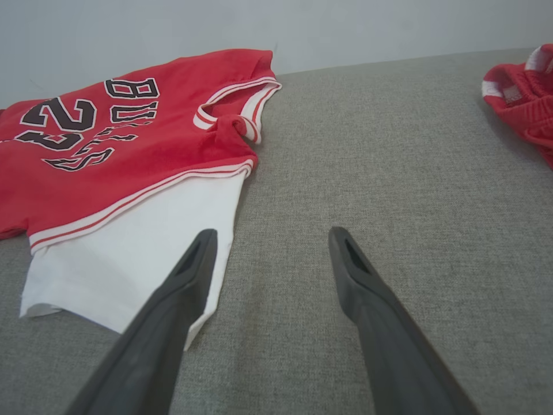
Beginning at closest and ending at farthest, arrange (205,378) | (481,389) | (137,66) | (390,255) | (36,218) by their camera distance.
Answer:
(481,389) → (205,378) → (390,255) → (36,218) → (137,66)

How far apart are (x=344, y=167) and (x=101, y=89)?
1.011 ft

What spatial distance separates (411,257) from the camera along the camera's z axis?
14.4 cm

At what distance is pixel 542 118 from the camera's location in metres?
0.16

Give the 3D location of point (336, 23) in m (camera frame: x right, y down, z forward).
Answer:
(0.102, -0.311, 0.495)

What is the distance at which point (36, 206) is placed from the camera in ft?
0.74

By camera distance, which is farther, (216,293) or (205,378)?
(216,293)

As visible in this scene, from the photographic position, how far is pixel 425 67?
0.31 m

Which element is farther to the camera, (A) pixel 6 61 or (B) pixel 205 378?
(A) pixel 6 61

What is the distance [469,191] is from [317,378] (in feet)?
0.46

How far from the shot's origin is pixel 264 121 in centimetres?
27.3

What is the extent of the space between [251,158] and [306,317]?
0.412 ft

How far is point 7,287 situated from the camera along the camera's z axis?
0.614ft

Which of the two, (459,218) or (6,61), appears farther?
(6,61)

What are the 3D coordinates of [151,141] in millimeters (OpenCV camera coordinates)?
(-105, -55, 244)

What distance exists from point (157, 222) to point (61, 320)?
0.257 feet

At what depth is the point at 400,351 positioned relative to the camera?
62 millimetres

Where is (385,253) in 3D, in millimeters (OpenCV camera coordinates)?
(58, 25, 148)

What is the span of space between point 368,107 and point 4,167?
0.34 metres

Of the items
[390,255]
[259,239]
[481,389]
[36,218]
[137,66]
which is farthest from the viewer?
[137,66]

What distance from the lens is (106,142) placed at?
286mm

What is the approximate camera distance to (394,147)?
0.21 meters
